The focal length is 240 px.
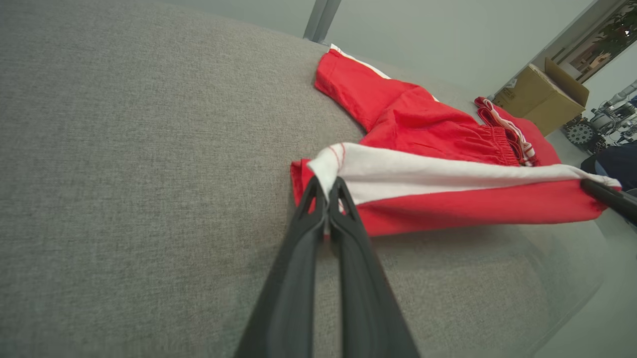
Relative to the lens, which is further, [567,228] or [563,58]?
[563,58]

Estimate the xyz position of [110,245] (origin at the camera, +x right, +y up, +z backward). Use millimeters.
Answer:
(-103, -36, -115)

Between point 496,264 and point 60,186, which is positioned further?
point 496,264

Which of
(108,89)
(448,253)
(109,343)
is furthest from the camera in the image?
(448,253)

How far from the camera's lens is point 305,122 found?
0.728ft

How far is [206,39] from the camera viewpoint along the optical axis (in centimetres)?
23.9

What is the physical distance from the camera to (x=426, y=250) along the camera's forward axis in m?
0.20

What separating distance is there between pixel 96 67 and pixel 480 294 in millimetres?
350

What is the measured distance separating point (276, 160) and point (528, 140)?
444 mm

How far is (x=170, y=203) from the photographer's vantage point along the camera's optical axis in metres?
0.14

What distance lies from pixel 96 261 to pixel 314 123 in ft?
0.58

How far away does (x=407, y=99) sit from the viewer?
0.28 meters

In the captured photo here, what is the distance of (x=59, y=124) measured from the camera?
133mm

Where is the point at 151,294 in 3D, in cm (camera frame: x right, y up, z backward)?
(-8.0, -5.9, -11.2)

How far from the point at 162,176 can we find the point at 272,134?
85mm

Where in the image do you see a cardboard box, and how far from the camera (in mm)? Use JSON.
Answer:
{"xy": [539, 92], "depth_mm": 884}

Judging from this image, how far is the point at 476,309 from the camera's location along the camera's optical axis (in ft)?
0.63

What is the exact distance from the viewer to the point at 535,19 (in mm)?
715
